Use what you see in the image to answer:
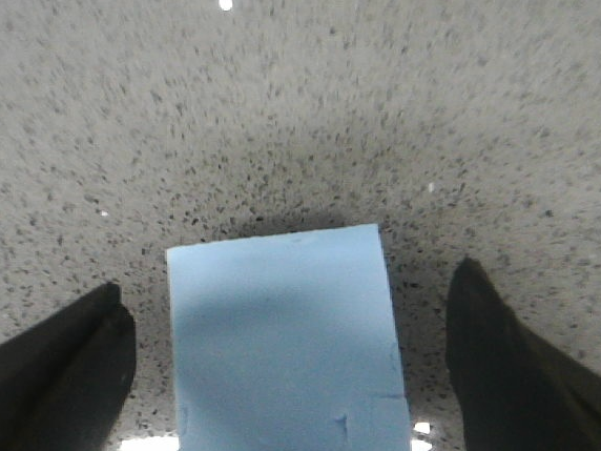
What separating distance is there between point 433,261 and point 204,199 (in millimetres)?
91

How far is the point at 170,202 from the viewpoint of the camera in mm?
200

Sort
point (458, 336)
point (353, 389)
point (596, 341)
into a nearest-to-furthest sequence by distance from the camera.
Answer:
point (458, 336), point (353, 389), point (596, 341)

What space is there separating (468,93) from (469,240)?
6.0cm

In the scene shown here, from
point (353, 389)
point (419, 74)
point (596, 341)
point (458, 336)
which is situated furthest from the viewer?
point (419, 74)

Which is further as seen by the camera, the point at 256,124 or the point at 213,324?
the point at 256,124

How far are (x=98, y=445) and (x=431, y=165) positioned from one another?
0.500 feet

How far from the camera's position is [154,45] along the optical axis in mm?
213

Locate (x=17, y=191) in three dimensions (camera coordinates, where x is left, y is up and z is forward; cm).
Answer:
(11.0, 1.3, 20.3)

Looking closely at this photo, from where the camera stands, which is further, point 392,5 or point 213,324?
point 392,5

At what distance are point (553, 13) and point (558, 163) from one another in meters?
0.065

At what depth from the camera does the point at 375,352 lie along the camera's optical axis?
131mm

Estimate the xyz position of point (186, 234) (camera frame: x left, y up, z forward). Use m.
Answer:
(0.044, -0.004, 0.198)

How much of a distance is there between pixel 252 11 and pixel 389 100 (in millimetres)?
69

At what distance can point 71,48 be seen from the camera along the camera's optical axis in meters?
0.214

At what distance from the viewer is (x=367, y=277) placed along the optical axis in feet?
0.444

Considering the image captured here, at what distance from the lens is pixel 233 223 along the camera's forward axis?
198 mm

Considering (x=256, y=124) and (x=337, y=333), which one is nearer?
(x=337, y=333)

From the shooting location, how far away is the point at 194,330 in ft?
0.437

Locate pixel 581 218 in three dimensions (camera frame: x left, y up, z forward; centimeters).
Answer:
(-10.7, 0.3, 19.7)

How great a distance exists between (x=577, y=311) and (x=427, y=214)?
64mm

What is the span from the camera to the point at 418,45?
0.692 ft

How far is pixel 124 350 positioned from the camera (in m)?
0.100
